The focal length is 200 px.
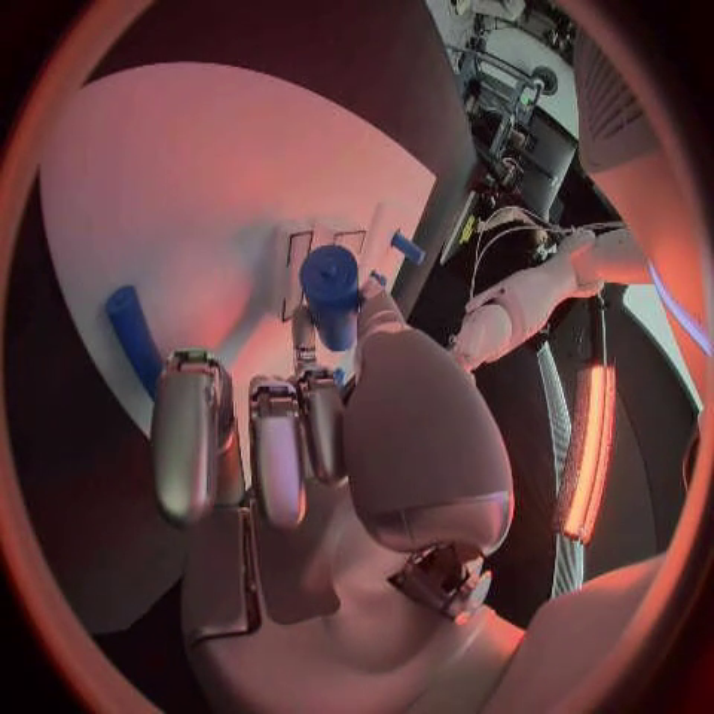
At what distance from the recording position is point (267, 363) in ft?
0.56

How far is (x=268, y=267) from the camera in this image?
12.0 centimetres

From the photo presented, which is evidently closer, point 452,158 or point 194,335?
point 194,335

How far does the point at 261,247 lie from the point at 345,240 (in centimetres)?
6.4

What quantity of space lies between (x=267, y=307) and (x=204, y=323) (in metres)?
0.05

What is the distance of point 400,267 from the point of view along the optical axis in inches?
13.80

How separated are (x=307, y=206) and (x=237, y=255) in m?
0.05

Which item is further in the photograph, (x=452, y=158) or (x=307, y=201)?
(x=452, y=158)

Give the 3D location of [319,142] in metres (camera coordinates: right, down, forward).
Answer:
(-0.020, -0.104, 0.095)

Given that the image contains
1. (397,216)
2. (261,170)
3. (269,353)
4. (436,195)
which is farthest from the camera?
(436,195)

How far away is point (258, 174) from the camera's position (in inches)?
3.14

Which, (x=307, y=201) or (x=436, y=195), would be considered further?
(x=436, y=195)

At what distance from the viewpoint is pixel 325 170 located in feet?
0.36

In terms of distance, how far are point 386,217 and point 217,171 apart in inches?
7.23

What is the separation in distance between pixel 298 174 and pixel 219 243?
0.06 metres

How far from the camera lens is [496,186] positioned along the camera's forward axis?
0.43 metres

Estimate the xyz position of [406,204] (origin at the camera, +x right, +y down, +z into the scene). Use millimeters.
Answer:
(72, -158, 229)

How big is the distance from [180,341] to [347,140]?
0.15m

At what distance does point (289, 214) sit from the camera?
0.11 meters

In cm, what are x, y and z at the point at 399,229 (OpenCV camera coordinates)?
(6.5, -13.8, 25.1)

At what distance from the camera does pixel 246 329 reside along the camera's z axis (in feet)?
0.43

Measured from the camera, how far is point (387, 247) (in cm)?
25.1

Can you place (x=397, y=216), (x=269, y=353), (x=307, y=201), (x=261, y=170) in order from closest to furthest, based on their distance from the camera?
(x=261, y=170) → (x=307, y=201) → (x=269, y=353) → (x=397, y=216)
